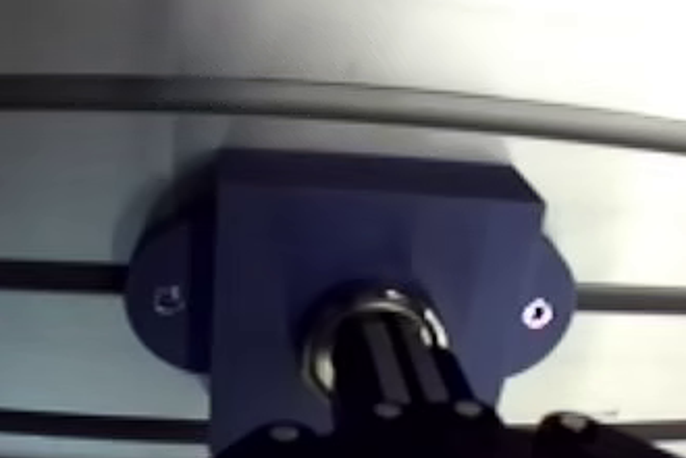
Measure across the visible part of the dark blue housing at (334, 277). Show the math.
Actual span ≈ 10.5 cm
Edge pixels: (127, 318), (547, 236)
Apparent span = √((547 - 127)² + (318 - 236)²) = 428 px
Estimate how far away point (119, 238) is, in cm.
20.2
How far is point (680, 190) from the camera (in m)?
0.20
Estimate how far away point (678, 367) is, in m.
0.23
